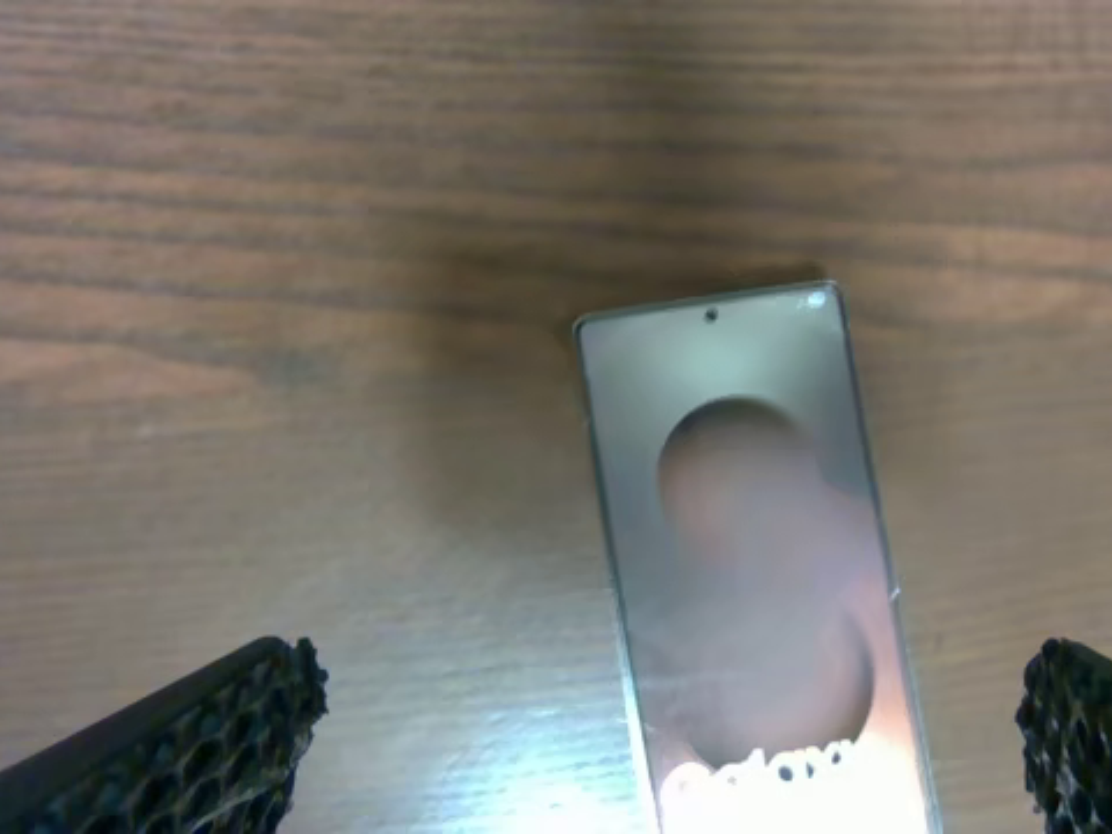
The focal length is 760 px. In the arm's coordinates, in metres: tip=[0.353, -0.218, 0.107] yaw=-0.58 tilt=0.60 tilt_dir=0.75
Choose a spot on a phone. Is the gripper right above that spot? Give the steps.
Phone: at (770, 691)
Going straight down, the gripper lands at: (599, 591)
Gap right in the picture ≈ 0.048 m
Gap up in the picture ≈ -0.027 m
Picture right, in the arm's axes = (cos(yaw), sin(yaw)) = (cos(-0.58), sin(-0.58)) = (0.836, -0.548)
Picture up, in the arm's axes = (-sin(yaw), cos(yaw)) = (0.548, 0.836)
Move = gap right · picture right + gap up · picture up = 0.048 · (0.836, -0.548) + (-0.027) · (0.548, 0.836) = (0.025, -0.049) m
New position = tip + move = (0.353, -0.218) + (0.025, -0.049) = (0.378, -0.267) m
Length of the move = √(0.025² + (-0.049)²) = 0.055 m
Lined up (within 0.02 m)? 0.055 ≥ 0.02, so no
